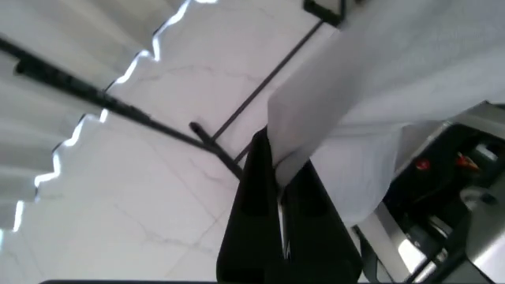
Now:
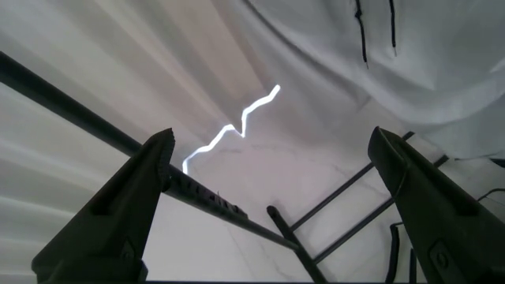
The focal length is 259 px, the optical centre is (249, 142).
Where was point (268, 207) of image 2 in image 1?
[191, 124]
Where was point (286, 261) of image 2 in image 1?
[212, 166]
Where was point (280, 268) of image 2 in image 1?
[207, 173]
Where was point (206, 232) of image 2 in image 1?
[136, 158]
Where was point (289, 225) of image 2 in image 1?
[211, 135]
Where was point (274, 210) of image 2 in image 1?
[197, 125]
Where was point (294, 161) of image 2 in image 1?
[210, 77]
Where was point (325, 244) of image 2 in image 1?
[244, 145]
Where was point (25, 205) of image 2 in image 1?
out of view
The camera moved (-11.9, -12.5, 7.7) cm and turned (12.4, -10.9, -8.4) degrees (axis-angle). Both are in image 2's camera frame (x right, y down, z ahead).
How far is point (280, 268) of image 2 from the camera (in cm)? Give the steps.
Match in image 1: (207, 173)
Lens distortion: small
Without the rotation = (207, 173) rotated by (-12.4, 10.9, 8.4) degrees = (247, 228)
Disparity in y = 228 - 268 = -40 px
Pixels from centre = 228 - 142 = 86 px
Depth = (focal length * move down - pixels from centre * move ahead) / disparity = (259 * (-12.5) - 86 * 7.7) / (-40) = (-3237.5 - 662.2) / (-40) = -3899.7 / (-40) = 97.5 cm
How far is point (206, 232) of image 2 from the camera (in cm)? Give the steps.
Match in image 1: (136, 158)
Lens distortion: small
Without the rotation = (136, 158) rotated by (-12.4, 10.9, 8.4) degrees = (183, 200)
Disparity in y = 200 - 232 = -32 px
Pixels from centre = 200 - 142 = 58 px
Depth = (focal length * move down - pixels from centre * move ahead) / disparity = (259 * (-12.5) - 58 * 7.7) / (-32) = (-3237.5 - 446.6) / (-32) = -3684.1 / (-32) = 115.1 cm
